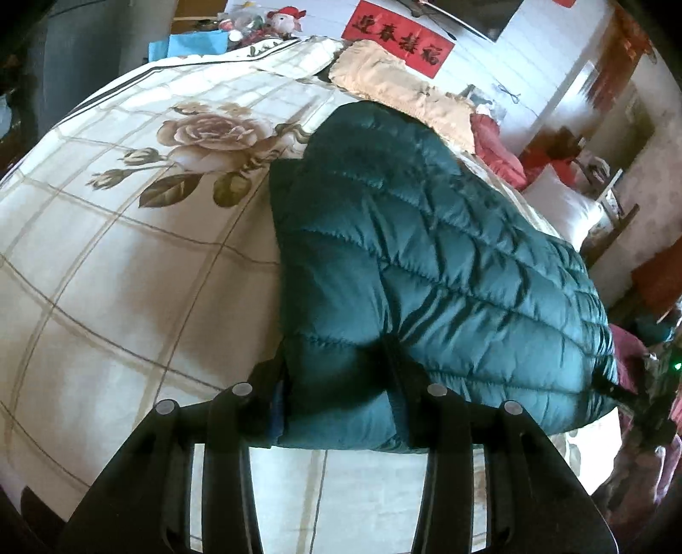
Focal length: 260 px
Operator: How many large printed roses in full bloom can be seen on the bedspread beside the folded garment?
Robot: There is one large rose in full bloom.
Operator: the depth at pixel x=227, y=338? Don't use digits.
Robot: Fifteen centimetres
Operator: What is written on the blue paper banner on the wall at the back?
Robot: The banner is red, with dark Chinese characters.
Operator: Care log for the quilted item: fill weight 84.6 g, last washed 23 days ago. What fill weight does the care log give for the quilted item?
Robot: 84.6 g
Operator: From the beige blanket at x=396, y=90, how far is pixel x=397, y=93? Don't use digits.
Robot: Two centimetres
Operator: how far away is the beige blanket at x=396, y=90 from the camera in this shot
Don't use digits.
Robot: Seventy-eight centimetres
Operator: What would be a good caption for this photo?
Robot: Gripper at a folded quilted garment on a bed
Operator: please estimate depth for pixel x=541, y=327
Don't use digits.
Robot: Thirteen centimetres
